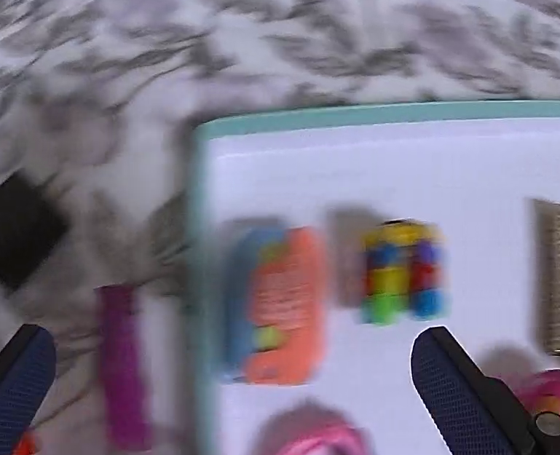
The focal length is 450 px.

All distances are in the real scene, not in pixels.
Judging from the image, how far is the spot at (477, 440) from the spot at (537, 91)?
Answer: About 26.3 centimetres.
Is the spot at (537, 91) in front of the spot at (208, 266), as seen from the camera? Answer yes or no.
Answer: No.
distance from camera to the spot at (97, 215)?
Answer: About 22.2 centimetres.
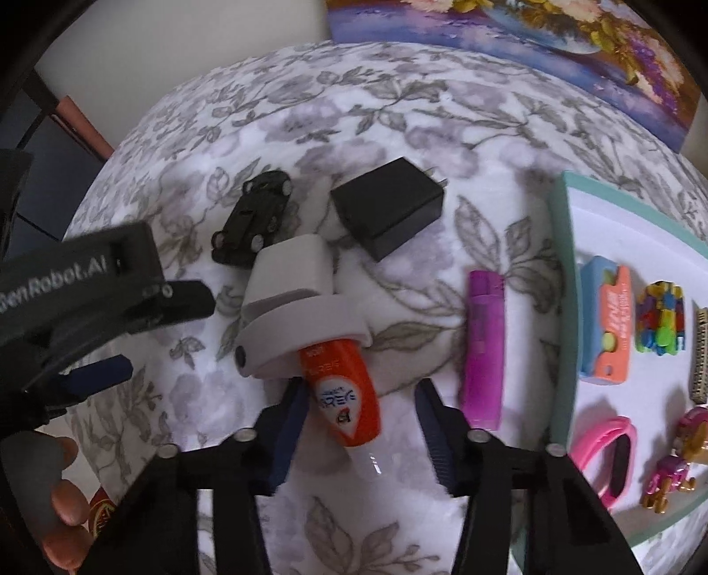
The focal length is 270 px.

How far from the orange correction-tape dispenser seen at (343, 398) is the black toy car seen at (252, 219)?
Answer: About 11.2 centimetres.
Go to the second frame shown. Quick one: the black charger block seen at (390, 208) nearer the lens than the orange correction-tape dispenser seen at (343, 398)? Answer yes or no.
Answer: No.
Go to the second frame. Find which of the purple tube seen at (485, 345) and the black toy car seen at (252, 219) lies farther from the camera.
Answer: The black toy car.
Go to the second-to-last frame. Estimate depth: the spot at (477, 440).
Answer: About 7.7 centimetres.
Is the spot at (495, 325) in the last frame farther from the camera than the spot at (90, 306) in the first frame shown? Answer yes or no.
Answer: No.
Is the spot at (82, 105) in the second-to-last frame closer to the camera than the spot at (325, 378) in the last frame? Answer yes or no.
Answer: No.
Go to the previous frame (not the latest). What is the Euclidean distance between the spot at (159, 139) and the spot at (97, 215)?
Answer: About 5.4 centimetres.
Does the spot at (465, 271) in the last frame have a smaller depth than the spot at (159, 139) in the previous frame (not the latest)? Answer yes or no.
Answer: Yes.
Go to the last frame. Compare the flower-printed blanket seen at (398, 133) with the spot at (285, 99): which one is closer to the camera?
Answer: The flower-printed blanket seen at (398, 133).
